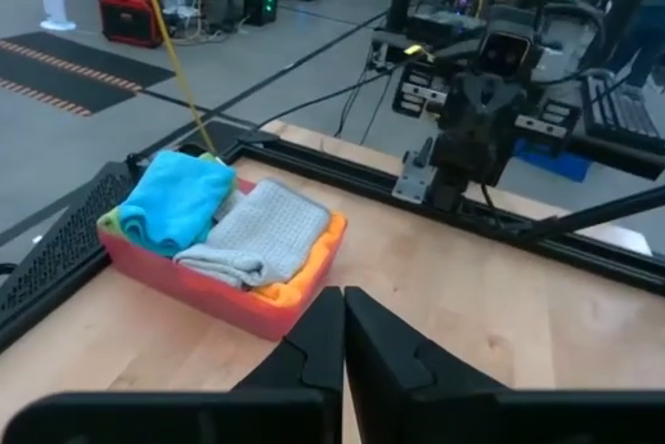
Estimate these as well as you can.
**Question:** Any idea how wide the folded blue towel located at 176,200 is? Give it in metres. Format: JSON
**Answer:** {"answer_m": 0.103}

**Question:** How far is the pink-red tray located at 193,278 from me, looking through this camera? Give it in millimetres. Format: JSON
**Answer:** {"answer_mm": 448}

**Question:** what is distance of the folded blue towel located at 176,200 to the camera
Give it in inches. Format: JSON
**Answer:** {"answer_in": 19.5}

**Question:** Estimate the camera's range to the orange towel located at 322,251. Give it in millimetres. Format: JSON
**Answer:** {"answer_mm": 500}

